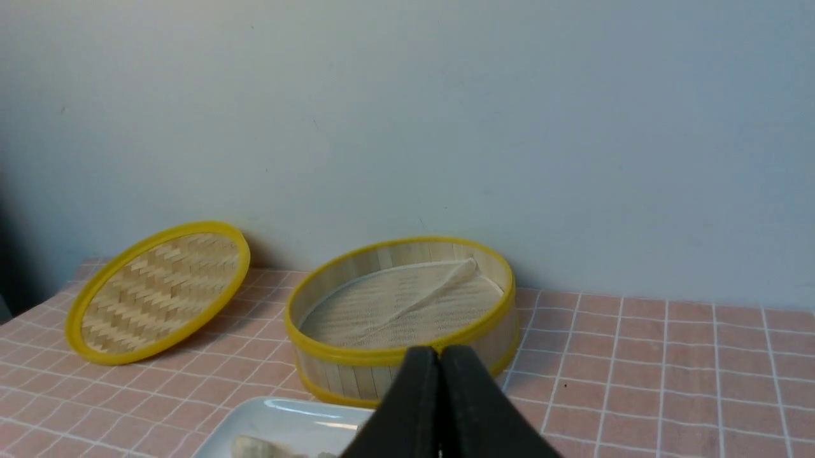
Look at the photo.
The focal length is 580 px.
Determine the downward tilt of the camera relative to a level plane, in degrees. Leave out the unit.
23
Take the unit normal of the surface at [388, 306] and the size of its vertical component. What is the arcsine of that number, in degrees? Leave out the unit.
88
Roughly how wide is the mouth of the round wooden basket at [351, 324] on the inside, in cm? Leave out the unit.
25
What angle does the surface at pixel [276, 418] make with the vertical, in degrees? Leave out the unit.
60
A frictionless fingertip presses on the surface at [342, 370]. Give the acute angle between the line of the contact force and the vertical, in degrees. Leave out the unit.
90
